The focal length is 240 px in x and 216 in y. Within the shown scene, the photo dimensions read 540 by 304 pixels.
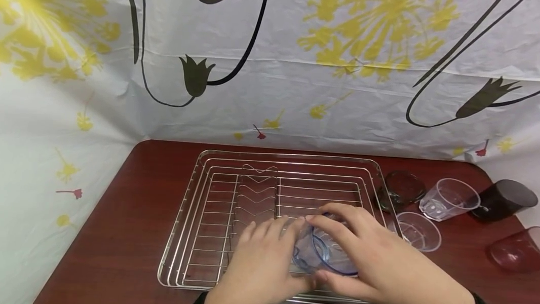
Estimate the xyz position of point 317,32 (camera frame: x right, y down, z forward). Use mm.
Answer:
(82, -230, 423)

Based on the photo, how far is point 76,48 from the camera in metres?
0.420

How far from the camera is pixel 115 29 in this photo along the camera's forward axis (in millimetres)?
439

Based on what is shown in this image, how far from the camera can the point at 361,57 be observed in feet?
1.501

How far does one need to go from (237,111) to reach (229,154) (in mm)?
122

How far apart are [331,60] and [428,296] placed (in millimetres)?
419

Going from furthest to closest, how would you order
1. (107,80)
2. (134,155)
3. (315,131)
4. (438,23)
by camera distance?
(134,155), (315,131), (107,80), (438,23)

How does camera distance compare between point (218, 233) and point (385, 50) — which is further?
point (218, 233)

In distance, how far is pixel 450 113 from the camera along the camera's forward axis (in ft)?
1.764

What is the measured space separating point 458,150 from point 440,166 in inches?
2.83

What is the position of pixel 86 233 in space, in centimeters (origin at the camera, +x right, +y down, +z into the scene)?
(-39.6, 19.7, 49.5)

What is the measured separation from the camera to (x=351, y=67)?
0.471 meters

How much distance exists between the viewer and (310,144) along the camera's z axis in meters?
0.676

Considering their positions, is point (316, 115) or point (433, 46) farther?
point (316, 115)

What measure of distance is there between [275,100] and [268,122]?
0.264ft

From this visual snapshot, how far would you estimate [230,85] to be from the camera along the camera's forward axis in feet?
1.705

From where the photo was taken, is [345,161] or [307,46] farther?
[345,161]

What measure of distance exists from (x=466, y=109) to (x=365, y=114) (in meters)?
0.200

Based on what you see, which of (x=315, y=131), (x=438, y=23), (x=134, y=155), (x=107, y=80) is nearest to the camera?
(x=438, y=23)

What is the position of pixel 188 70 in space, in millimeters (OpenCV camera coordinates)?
(-169, -187, 493)

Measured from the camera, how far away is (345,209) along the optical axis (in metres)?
0.291

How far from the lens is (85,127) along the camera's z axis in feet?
1.630

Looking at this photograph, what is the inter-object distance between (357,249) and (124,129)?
2.057ft
